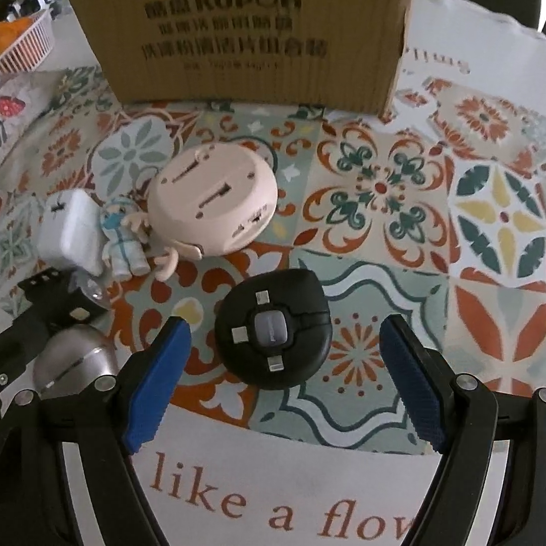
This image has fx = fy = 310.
Would a gripper entering from the right border of the photo reach the patterned cloth at pixel (525, 252) sooner than one entering from the left border?
(a) yes
(b) no
a
Which side edge of the image, left or right, would the patterned cloth at pixel (525, 252) reach if pushed sideways along the longest route out?
(a) right
(b) left
b
